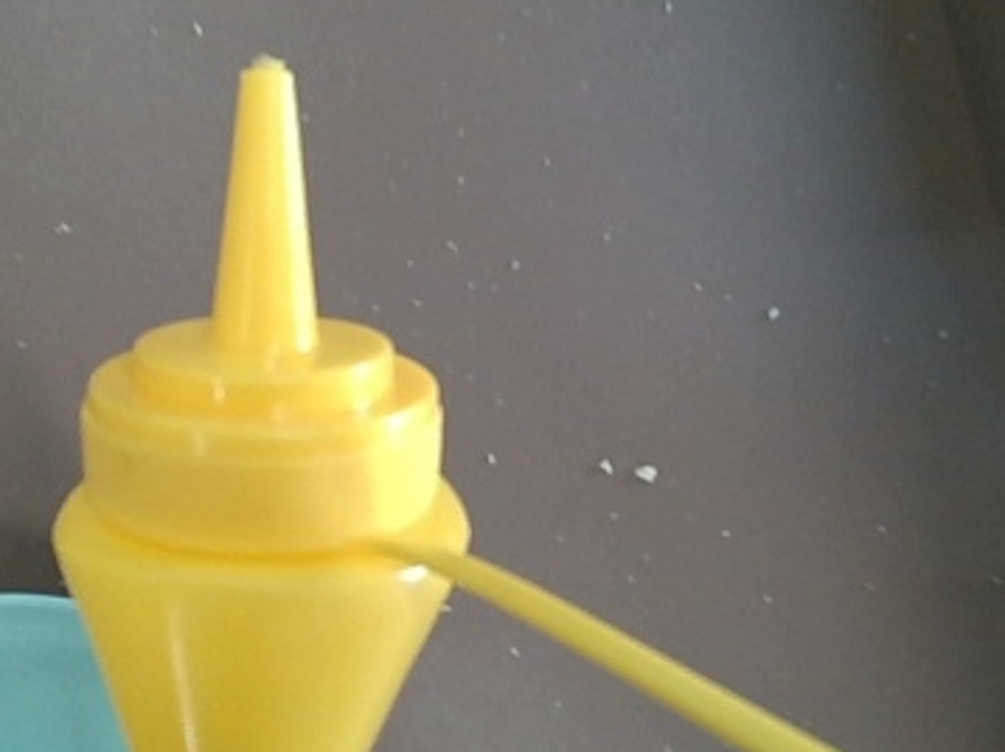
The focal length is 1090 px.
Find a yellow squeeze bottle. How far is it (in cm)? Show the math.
Pixel: (259, 439)
Edges: (61, 509), (422, 641)
Size in pixels = √((422 − 61)² + (641 − 509)²) = 384 px
Physical size ≈ 3.9 cm
Depth = focal length × physical size / size in pixels = 1090 × 3.9 / 384 = 11.1 cm
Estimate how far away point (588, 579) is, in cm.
40.4
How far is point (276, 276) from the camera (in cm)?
11.0
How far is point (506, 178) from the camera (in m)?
0.367
